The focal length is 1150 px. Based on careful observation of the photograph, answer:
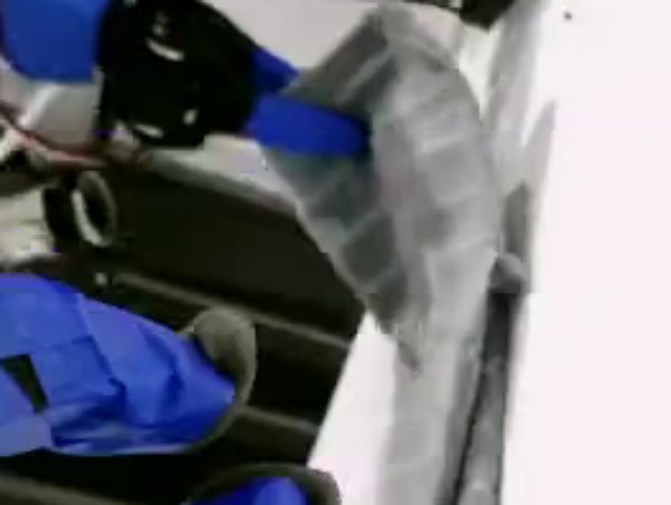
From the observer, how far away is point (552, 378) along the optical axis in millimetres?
393

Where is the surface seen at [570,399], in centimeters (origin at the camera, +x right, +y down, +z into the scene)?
(7.6, 4.7, 36.8)

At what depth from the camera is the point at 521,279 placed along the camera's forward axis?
460mm

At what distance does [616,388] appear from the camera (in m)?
0.331

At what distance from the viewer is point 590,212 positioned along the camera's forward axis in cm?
41.8

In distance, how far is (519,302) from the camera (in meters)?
0.467

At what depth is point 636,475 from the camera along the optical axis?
296 millimetres

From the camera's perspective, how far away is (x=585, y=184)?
1.438 feet

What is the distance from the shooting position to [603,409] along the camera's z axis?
13.24 inches

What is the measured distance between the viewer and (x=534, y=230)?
483mm
